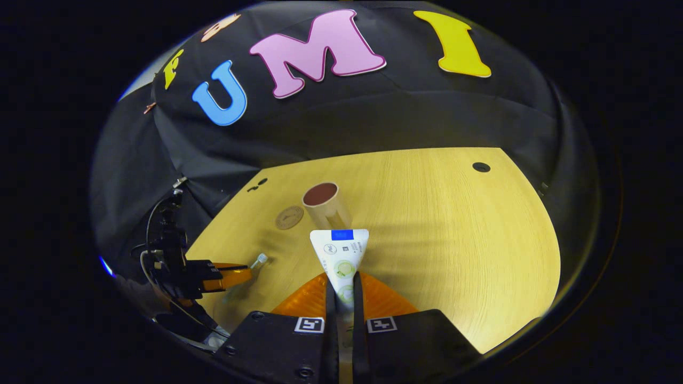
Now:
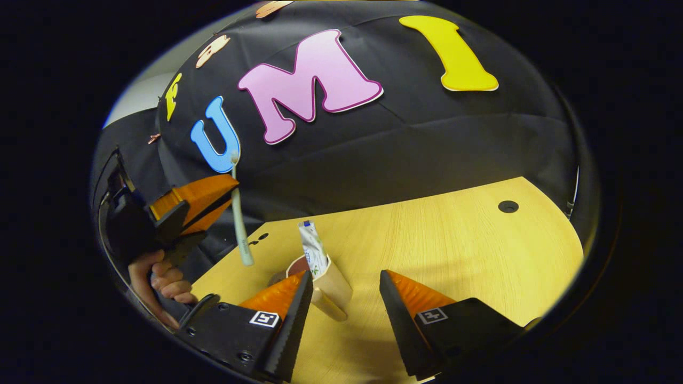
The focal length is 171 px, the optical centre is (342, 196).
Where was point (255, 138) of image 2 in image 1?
[262, 94]
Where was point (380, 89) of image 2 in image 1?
[383, 62]
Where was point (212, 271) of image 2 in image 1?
[214, 222]
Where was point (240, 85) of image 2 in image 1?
[252, 51]
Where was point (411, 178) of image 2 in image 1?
[400, 133]
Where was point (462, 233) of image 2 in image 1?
[438, 180]
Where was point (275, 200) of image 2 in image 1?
[275, 148]
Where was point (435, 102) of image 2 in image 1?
[429, 77]
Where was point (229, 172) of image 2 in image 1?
[233, 123]
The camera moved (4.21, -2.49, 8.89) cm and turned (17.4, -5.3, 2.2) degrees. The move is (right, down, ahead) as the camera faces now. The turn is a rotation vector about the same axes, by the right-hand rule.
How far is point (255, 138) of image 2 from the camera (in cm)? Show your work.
In image 1: (262, 94)
Lens distortion: too large to triangulate
Depth by eye ~ 46.1 cm
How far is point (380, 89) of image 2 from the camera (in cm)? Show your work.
In image 1: (383, 62)
Lens distortion: too large to triangulate
Depth by eye ~ 30.6 cm
